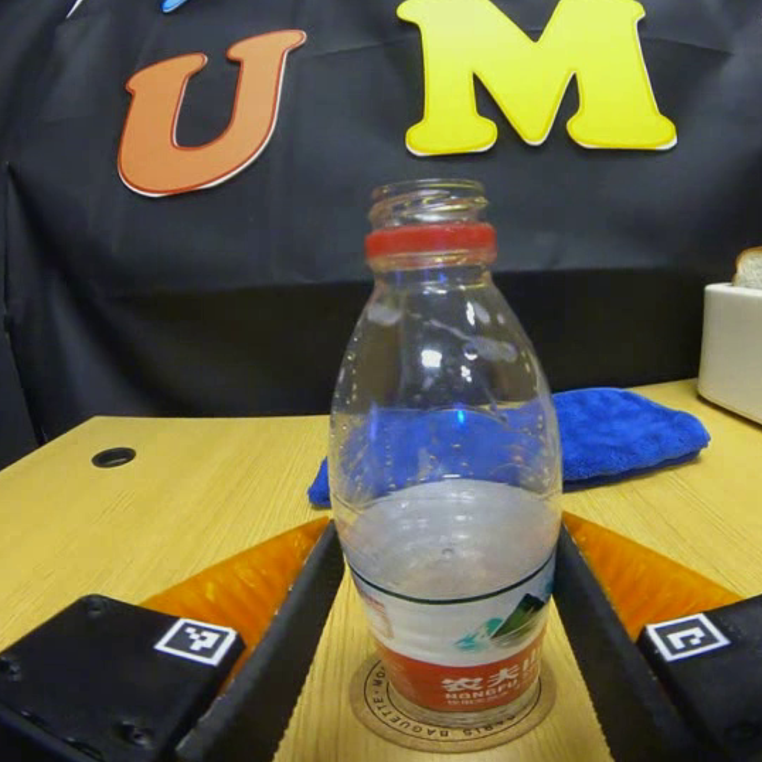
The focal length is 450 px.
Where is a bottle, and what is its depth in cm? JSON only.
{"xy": [442, 456], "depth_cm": 9.4}
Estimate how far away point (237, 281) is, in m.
0.485
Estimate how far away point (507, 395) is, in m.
0.098
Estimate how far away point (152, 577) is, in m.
0.201
